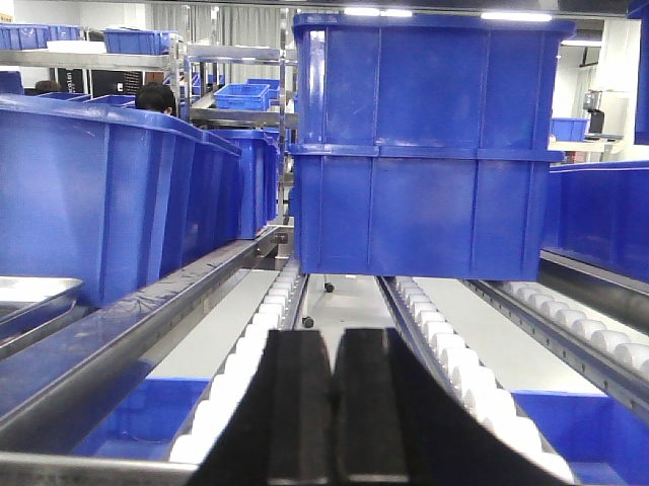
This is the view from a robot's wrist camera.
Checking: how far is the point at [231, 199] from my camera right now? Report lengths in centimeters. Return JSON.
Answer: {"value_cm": 85.6}
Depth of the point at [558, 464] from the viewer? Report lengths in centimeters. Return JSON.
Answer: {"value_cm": 25.3}
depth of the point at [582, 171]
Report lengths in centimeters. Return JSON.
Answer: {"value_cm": 81.2}
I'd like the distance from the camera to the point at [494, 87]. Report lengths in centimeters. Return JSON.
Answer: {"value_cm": 61.7}
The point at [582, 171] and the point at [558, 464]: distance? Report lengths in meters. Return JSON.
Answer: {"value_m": 0.667}
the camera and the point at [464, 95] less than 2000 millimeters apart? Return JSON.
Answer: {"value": true}
